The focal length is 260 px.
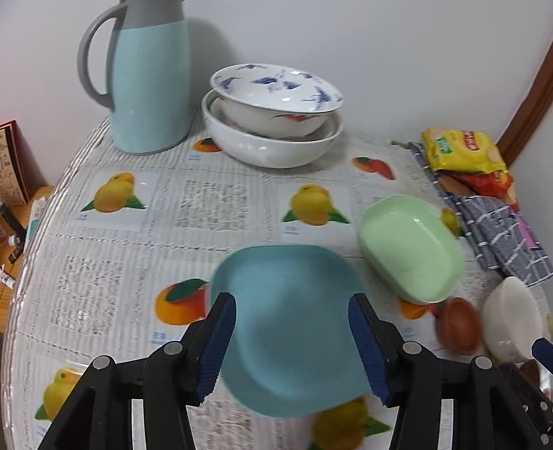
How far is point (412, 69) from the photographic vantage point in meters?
0.382

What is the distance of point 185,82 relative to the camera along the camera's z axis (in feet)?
0.970

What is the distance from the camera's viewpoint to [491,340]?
0.204 metres

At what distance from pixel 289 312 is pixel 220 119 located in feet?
0.799

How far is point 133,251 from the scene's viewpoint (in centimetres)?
22.9

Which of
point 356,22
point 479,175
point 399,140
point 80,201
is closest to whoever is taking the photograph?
point 80,201

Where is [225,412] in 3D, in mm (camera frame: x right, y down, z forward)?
(-43, 145, 159)

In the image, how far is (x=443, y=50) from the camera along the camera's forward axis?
1.109 ft

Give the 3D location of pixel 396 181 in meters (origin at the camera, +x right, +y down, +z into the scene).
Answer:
(0.198, -0.073, 0.391)

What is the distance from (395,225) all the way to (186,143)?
31.8cm

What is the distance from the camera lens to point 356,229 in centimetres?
30.2

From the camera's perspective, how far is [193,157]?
1.086ft

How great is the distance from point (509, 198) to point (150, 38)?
2.262ft

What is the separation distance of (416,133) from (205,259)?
522mm

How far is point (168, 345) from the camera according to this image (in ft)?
0.243

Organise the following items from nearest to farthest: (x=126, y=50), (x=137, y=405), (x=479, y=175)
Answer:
(x=137, y=405)
(x=126, y=50)
(x=479, y=175)

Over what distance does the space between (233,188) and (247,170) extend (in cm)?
4.3

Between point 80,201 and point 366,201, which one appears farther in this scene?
point 366,201

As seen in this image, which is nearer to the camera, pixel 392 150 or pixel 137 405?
pixel 137 405

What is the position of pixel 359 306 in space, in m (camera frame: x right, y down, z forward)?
(0.035, 0.035, 0.102)

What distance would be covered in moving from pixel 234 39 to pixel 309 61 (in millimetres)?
133

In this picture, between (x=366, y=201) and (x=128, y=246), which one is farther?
(x=366, y=201)

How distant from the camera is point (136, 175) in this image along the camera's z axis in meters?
0.291
